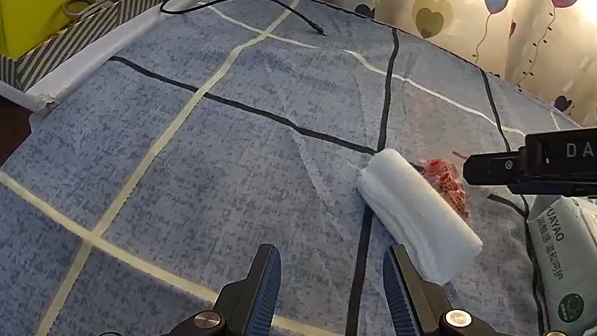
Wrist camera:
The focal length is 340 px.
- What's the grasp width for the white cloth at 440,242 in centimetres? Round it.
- 4 centimeters
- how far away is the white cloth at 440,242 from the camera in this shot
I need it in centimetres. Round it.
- 21 centimeters
